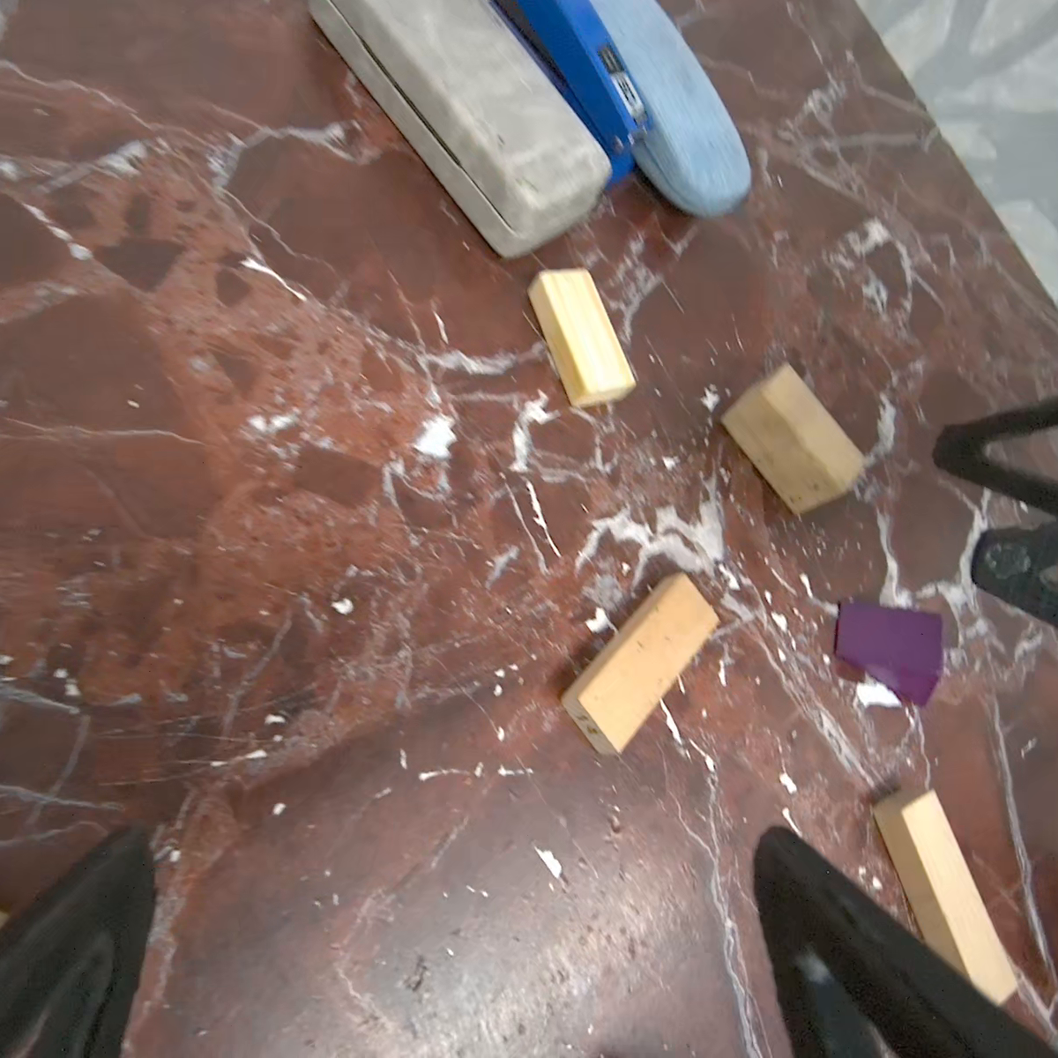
If this image were shown on a transparent display and viewed from its back, is the pale wood block seen at (596, 372) to the left or right of the purple block seen at (883, 641)?

Right.

After mirroring the image horizontally, which of the two has the smaller x coordinate, the pale wood block seen at (596, 372) or the purple block seen at (883, 641)?

The purple block.

For a loop over y counting up from 0 in top-left-origin pixel coordinates, which is reached first, the purple block seen at (883, 641) or the pale wood block seen at (596, 372)?

The pale wood block.

